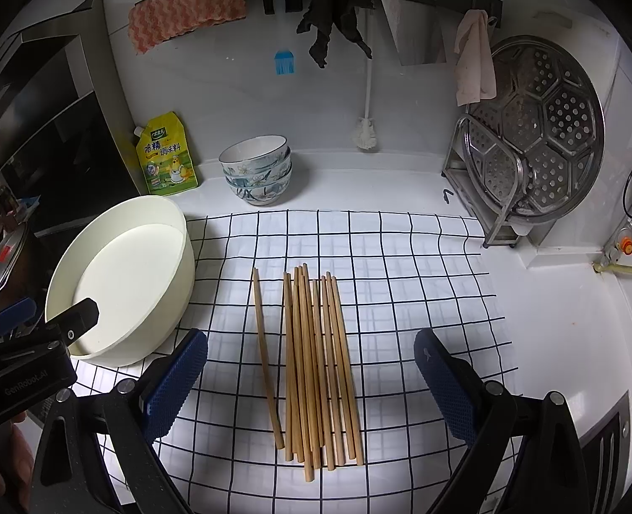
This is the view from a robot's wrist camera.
Input: the depth at pixel x=227, y=179? No need to be exact.
Output: Approx. 401 millimeters.
Input: the depth at the wooden chopsticks at pixel x=318, y=370? No need to be exact.
Output: Approx. 265 millimeters.
Input: the depth at the checked cloth at pixel x=414, y=274? No need to be exact.
Output: Approx. 345 millimeters.
Input: the depth at pixel x=167, y=463? No need to be exact.
Output: Approx. 185 millimeters.
Input: the depth at pixel x=398, y=300? No need to be exact.
Output: Approx. 321 millimeters.
Input: the depth at pixel x=348, y=131? No need to be exact.
Output: Approx. 458 millimeters.
Input: Pixel x=110, y=152 is how far from the camera? No need to be exact.
Output: Approx. 356 millimeters.
